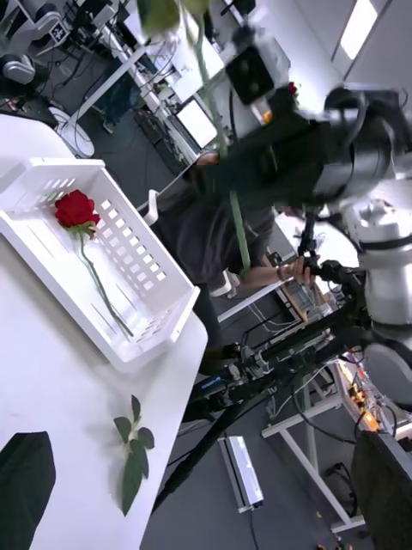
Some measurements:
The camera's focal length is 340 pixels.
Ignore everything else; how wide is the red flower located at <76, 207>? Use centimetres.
7.2
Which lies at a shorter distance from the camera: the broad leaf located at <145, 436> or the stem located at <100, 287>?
broad leaf
